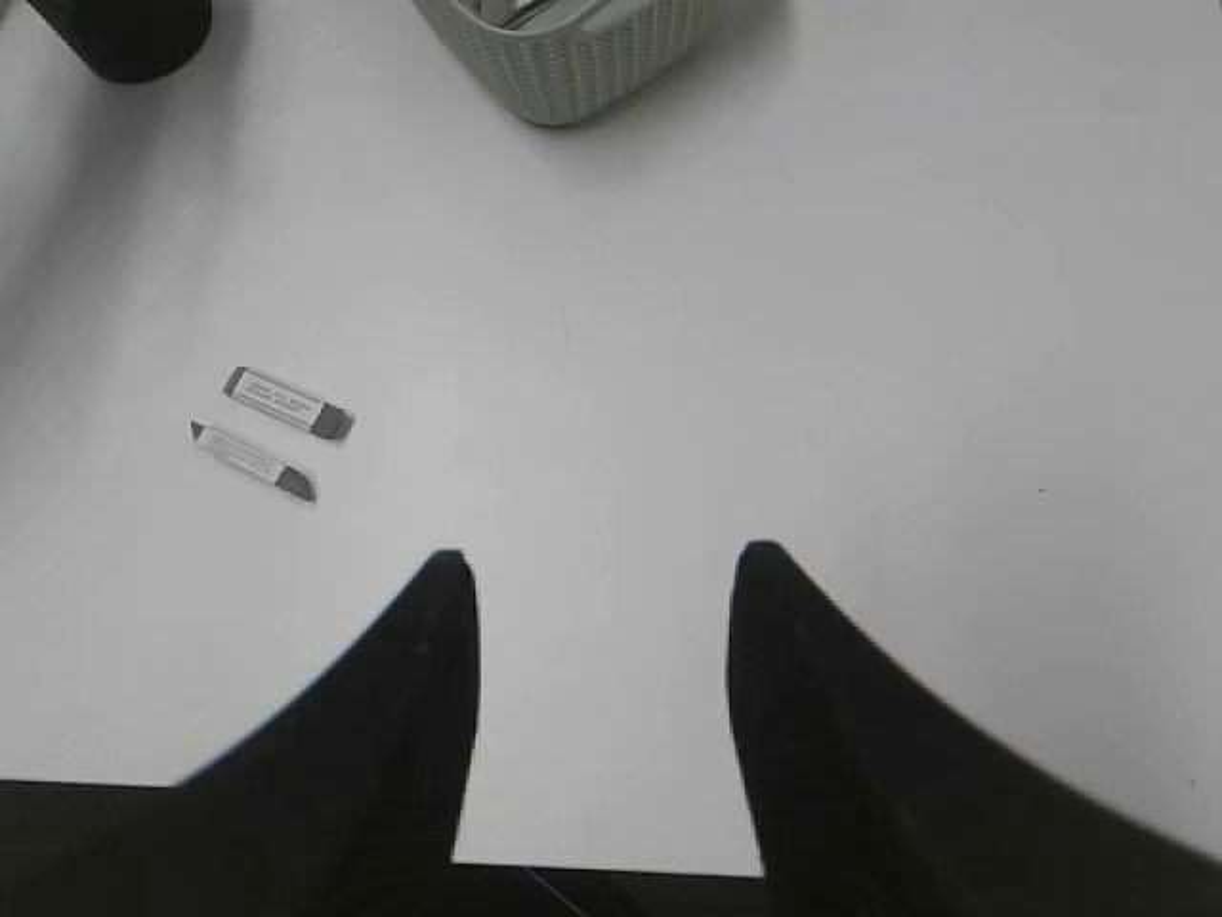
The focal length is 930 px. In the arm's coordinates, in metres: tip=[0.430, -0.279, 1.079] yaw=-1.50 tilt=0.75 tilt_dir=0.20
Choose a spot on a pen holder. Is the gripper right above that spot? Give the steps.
Pen holder: pixel (554, 75)
Where the gripper would land: (677, 695)
Gap right in the picture: about -0.044 m
Gap up in the picture: about 0.268 m
Picture right, in the arm's axes = (cos(yaw), sin(yaw)) = (cos(-1.50), sin(-1.50)) = (0.071, -0.997)
Picture up, in the arm's axes = (-sin(yaw), cos(yaw)) = (0.997, 0.071)
Move = gap right * picture right + gap up * picture up = -0.044 * (0.071, -0.997) + 0.268 * (0.997, 0.071) = (0.264, 0.063) m
New position = tip + move = (0.430, -0.279) + (0.264, 0.063) = (0.694, -0.216) m
Length of the move = sqrt(0.264^2 + 0.063^2) = 0.271 m
Lined up (within 0.02 m)? 0.271 >= 0.02, so no
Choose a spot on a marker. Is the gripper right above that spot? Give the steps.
Marker: pixel (214, 440)
Where the gripper would land: (677, 695)
Gap right in the picture: about -0.209 m
Gap up in the picture: about 0.116 m
Picture right, in the arm's axes = (cos(yaw), sin(yaw)) = (cos(-1.50), sin(-1.50)) = (0.071, -0.997)
Picture up, in the arm's axes = (-sin(yaw), cos(yaw)) = (0.997, 0.071)
Move = gap right * picture right + gap up * picture up = -0.209 * (0.071, -0.997) + 0.116 * (0.997, 0.071) = (0.101, 0.217) m
New position = tip + move = (0.430, -0.279) + (0.101, 0.217) = (0.531, -0.062) m
Length of the move = sqrt(0.101^2 + 0.217^2) = 0.239 m
Lined up (within 0.02 m)? 0.239 >= 0.02, so no
